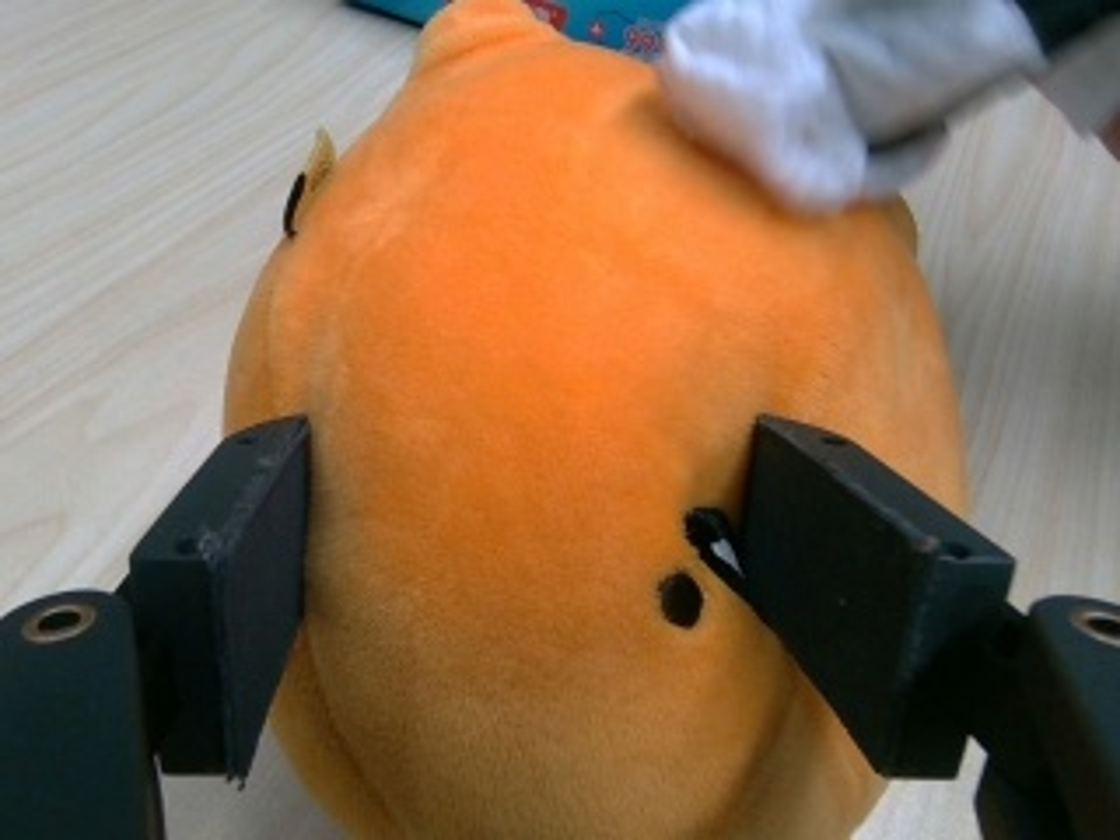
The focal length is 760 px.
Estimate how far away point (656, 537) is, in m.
0.08
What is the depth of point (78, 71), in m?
0.31
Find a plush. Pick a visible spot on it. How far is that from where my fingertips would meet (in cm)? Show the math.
Where the fingertips would meet: pixel (526, 471), depth ≈ 11.4 cm
Plush: pixel (547, 299), depth ≈ 8.5 cm
Forward = object depth - fingertip depth = 8.5 - 11.4 = -2.9 cm
Right of the fingertips ≈ 0.0 cm
Down from the fingertips ≈ -2.1 cm
Total distance = √(forward² + right² + down²) = √((-2.9)² + 0.0² + (-2.1)²) = 3.6 cm
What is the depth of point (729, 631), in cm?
8.3
